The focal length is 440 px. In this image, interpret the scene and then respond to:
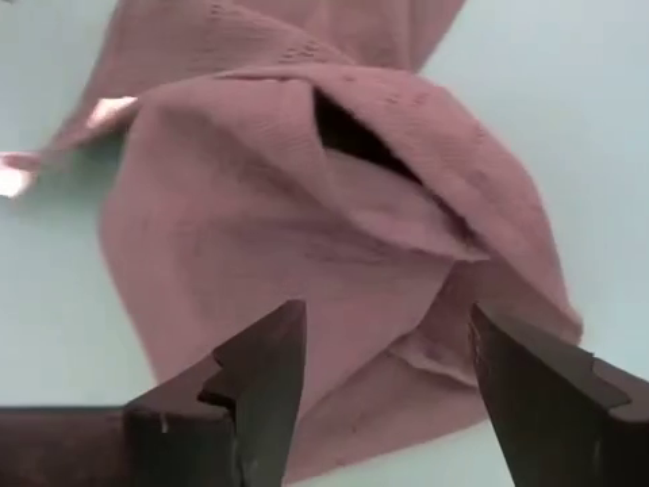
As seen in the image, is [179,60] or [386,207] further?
[179,60]

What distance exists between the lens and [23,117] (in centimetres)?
33.5

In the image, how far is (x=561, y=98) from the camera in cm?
31.1

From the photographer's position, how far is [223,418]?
5.7 cm

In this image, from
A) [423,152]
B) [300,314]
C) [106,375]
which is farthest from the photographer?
[106,375]

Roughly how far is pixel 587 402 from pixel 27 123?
393 millimetres

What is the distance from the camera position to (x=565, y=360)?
71 mm

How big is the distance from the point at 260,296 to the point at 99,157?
18.1 cm

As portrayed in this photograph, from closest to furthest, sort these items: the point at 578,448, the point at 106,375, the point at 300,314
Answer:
the point at 578,448, the point at 300,314, the point at 106,375

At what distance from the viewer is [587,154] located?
298 mm

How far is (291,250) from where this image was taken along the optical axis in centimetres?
22.2

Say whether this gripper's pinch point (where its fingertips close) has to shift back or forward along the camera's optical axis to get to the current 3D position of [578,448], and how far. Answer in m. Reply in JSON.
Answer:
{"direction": "back", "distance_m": 0.046}

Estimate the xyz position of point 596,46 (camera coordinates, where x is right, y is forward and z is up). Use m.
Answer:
(0.206, 0.320, 0.149)

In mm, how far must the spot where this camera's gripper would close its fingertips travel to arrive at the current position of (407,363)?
148

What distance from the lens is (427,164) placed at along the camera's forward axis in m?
0.178

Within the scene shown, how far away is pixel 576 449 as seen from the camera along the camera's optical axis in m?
0.063

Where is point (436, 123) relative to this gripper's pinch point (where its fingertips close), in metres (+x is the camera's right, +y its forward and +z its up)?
(0.031, 0.070, 0.068)

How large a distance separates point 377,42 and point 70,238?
25.5 centimetres

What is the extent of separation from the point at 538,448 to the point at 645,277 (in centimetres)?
26.2

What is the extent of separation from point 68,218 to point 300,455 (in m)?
0.224

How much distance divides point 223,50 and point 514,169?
0.639ft

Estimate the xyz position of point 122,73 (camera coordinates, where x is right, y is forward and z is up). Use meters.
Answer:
(-0.138, 0.304, 0.116)

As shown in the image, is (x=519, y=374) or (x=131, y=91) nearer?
(x=519, y=374)

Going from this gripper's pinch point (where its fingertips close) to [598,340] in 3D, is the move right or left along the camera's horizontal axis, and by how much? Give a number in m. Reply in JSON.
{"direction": "right", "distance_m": 0.155}

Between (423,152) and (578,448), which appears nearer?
(578,448)

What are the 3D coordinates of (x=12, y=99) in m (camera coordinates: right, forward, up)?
(-0.236, 0.339, 0.109)

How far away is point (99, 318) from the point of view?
290 millimetres
